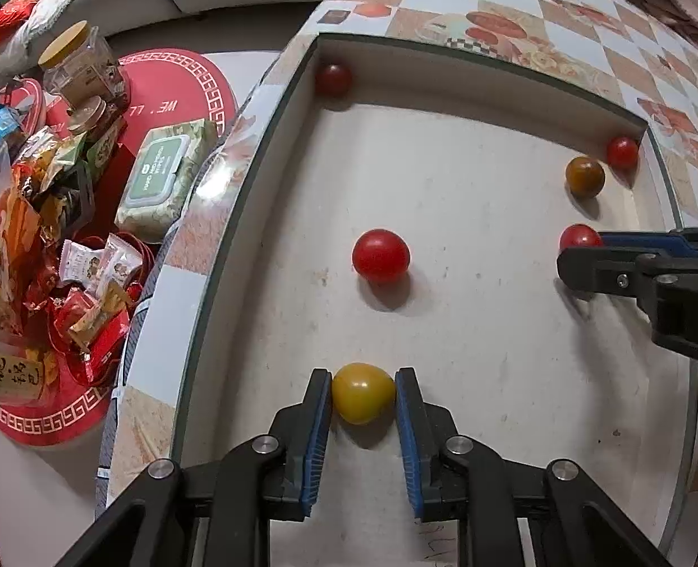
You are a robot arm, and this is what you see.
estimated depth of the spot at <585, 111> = 15.3 centimetres
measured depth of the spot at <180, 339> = 14.5 centimetres
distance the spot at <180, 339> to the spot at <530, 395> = 15.6 centimetres
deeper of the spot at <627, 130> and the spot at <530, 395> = The spot at <627, 130>
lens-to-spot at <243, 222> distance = 12.8 centimetres
